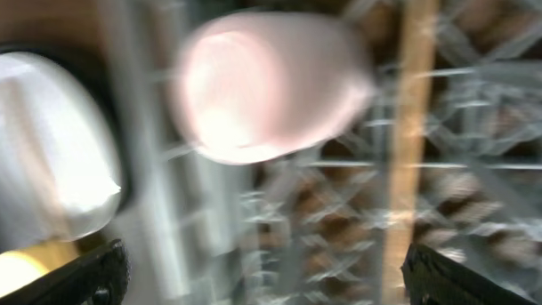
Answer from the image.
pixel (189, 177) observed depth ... 158 mm
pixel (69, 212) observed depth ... 319 mm
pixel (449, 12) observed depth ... 161 mm
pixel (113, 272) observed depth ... 85 mm
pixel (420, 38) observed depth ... 165 mm
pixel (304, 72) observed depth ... 103 mm
